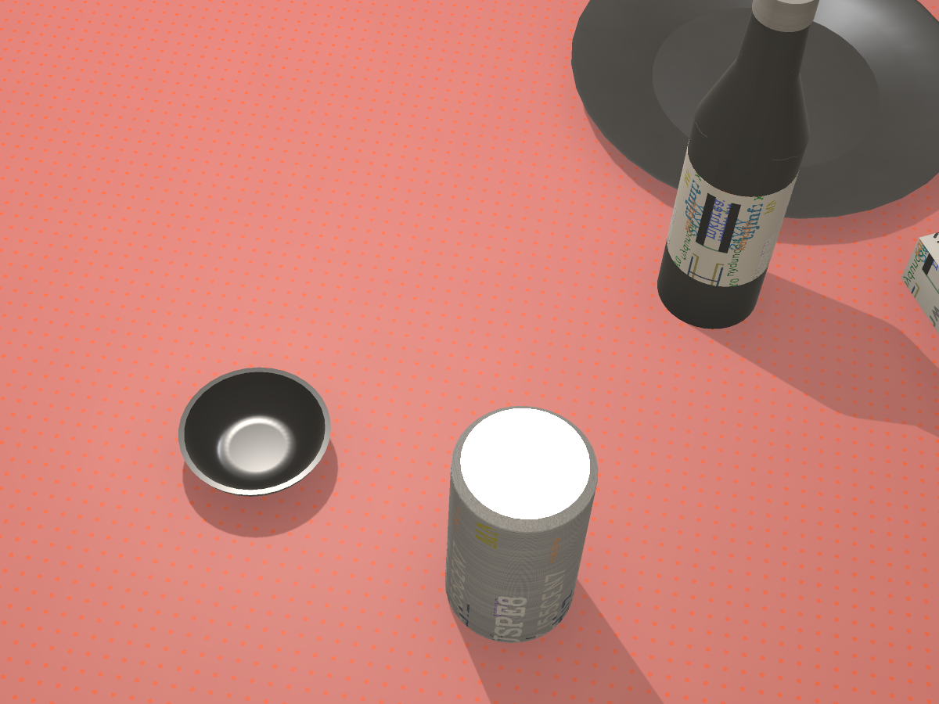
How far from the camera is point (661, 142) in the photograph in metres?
0.92

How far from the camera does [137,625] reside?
72.9 centimetres

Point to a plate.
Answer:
(843, 80)

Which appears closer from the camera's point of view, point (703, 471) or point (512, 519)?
point (512, 519)

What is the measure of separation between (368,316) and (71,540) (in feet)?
0.69

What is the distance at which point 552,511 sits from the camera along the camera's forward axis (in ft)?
2.09

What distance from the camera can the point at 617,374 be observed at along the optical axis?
83.0cm

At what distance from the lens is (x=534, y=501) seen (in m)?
0.64

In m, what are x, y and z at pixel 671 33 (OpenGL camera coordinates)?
(0.138, 0.217, -0.994)

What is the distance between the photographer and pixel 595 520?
77.4 centimetres

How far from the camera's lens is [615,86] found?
95.0 cm

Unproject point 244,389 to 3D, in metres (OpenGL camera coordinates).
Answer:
(-0.123, -0.020, -0.799)

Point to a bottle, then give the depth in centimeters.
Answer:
[739, 172], 74.5 centimeters

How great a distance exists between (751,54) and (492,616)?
30.0cm

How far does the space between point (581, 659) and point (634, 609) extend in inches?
1.57

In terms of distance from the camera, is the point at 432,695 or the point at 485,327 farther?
the point at 485,327

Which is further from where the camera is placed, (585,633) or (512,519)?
(585,633)

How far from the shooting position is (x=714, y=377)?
2.728 ft

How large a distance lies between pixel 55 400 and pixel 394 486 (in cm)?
19.5
